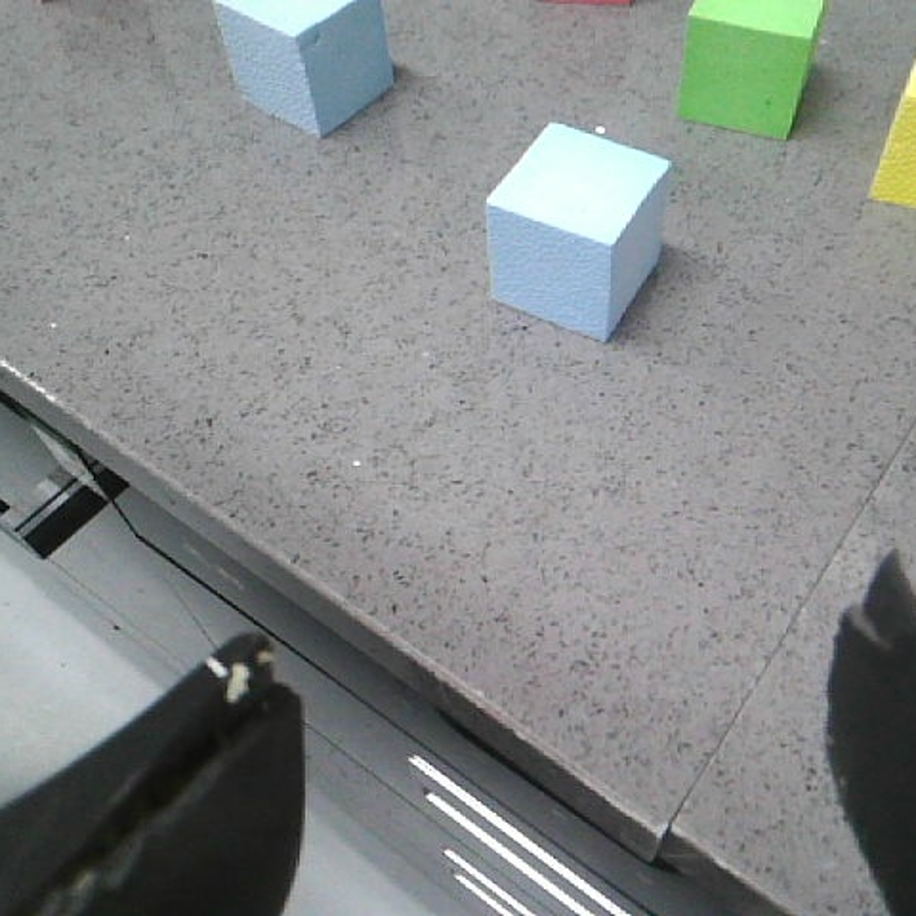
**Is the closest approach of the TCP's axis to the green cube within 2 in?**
nope

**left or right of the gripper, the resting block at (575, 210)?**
right

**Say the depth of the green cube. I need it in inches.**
18.5 in

